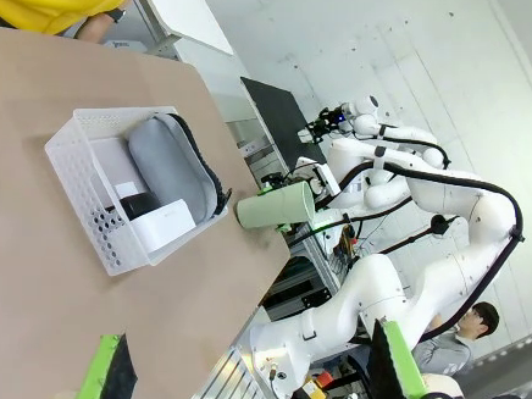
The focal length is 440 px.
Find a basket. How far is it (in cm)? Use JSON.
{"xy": [88, 154], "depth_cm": 51.4}
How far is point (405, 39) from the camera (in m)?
2.579
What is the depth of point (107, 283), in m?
0.546
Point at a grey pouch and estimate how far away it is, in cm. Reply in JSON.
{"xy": [172, 166], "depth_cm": 70.1}
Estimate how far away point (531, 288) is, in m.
2.560
